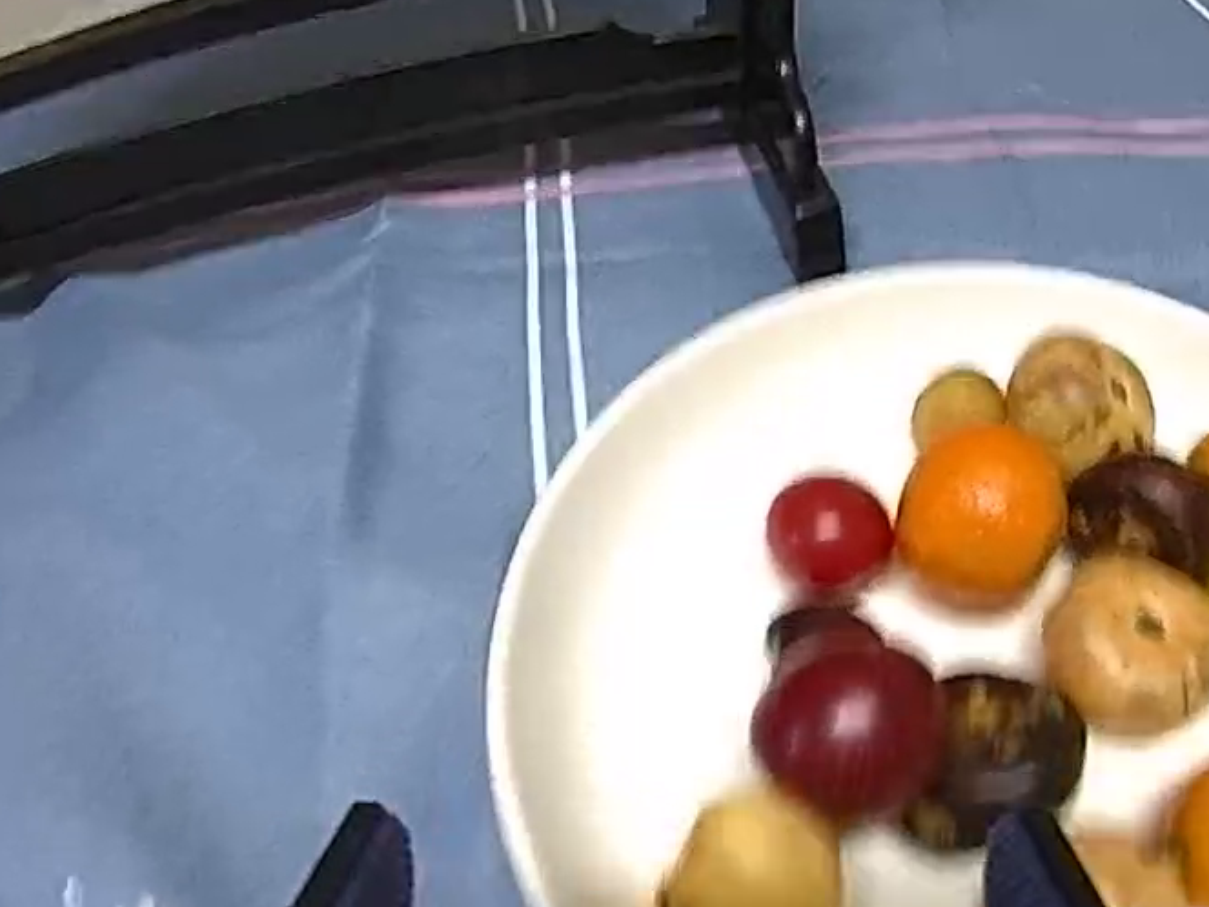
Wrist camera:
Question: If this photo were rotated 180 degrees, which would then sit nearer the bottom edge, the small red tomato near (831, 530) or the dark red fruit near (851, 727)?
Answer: the small red tomato

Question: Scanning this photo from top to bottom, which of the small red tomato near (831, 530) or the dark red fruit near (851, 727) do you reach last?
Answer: the dark red fruit

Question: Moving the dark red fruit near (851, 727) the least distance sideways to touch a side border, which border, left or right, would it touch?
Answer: right

